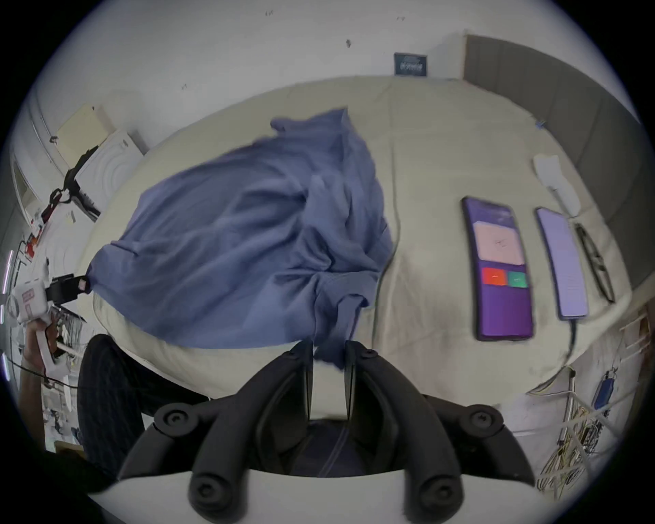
Question: Quick one: depth of point x=242, y=272?
Answer: Roughly 19.5 centimetres

Question: For this image, is point x=303, y=110 less than 30 centimetres away from the camera? Return a boolean.
Answer: False

Question: Is it the case that point x=420, y=217 is closer to the camera than point x=236, y=139? Return a boolean.
Answer: True

Question: Ranking point x=352, y=106 and point x=360, y=138 by distance from the camera, which comes out farther?
Answer: Point x=352, y=106

Question: What distance separates point x=473, y=226 from the camera?
Answer: Roughly 17.2 centimetres

